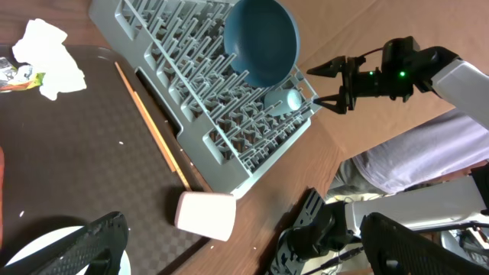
> Do the fingers need to come up or go down in the wrist cam's view to aim at the white tissue at (40,50)? Answer in a sentence.
To line up on the white tissue at (40,50), the camera view shows the gripper should go up.
